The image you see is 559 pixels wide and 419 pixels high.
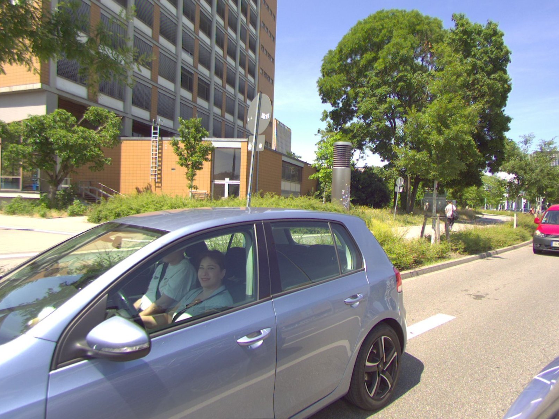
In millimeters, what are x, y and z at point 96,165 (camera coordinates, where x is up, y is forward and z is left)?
(2483, 19771, 10655)

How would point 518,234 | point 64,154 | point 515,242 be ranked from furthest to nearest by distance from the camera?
1. point 64,154
2. point 518,234
3. point 515,242

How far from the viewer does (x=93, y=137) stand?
20128 millimetres

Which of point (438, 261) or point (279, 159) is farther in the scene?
point (279, 159)

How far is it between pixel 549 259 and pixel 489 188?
5879 centimetres

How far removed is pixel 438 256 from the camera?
32.4 ft

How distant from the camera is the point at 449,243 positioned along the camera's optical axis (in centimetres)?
992

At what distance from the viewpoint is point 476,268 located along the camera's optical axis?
29.0 feet

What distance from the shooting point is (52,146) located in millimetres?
18568

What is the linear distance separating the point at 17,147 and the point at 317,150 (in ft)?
56.5

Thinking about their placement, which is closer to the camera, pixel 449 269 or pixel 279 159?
pixel 449 269

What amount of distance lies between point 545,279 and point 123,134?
1109 inches

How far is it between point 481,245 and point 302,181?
73.9ft

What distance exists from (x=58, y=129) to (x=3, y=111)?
7.47m

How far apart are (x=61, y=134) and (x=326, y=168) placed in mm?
15110

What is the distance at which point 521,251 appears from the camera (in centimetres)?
1255

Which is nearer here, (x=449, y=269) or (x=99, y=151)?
(x=449, y=269)

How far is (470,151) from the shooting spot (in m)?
27.8

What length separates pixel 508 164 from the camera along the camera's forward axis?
1880 cm

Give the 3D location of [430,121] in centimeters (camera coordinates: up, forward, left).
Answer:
(259, 1078, -462)

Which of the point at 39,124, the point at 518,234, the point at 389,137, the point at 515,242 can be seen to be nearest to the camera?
the point at 515,242

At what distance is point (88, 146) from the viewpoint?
63.1 ft

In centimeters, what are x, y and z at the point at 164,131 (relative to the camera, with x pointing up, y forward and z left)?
(742, 3380, 1136)
